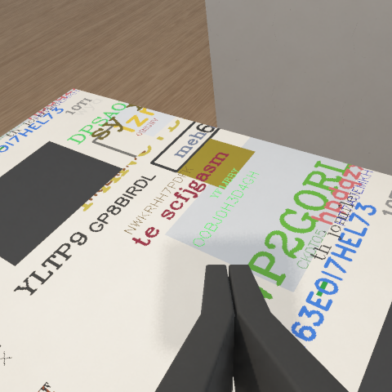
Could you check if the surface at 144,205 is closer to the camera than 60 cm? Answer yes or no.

yes

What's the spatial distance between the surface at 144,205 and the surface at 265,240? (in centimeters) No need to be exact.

approx. 10 cm

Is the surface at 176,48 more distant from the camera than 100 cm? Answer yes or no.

yes

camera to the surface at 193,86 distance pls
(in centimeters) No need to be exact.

approx. 174 cm

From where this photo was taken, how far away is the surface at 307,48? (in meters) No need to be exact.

approx. 0.61 m

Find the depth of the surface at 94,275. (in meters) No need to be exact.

approx. 0.28 m

